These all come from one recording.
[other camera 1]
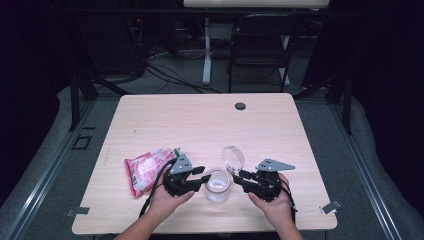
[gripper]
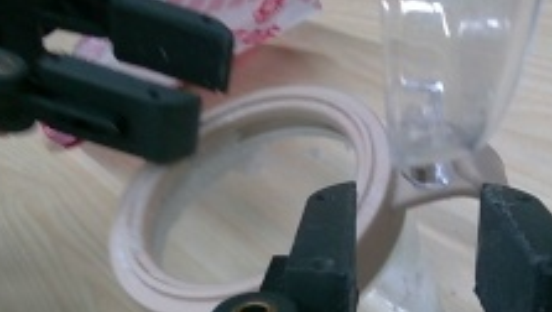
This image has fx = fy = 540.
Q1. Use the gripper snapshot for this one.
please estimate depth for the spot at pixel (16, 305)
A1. 28.8 centimeters

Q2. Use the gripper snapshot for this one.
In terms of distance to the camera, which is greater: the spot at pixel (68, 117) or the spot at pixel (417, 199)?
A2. the spot at pixel (68, 117)

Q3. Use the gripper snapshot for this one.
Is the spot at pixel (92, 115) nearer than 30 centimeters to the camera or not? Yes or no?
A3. yes

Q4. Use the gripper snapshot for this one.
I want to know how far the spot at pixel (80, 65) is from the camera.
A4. 15.5 centimeters

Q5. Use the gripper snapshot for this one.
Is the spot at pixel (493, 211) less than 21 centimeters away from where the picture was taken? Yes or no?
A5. yes

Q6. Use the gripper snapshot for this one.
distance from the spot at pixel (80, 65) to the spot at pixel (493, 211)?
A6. 11.6 centimeters

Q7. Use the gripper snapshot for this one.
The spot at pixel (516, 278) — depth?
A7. 7.4 centimeters

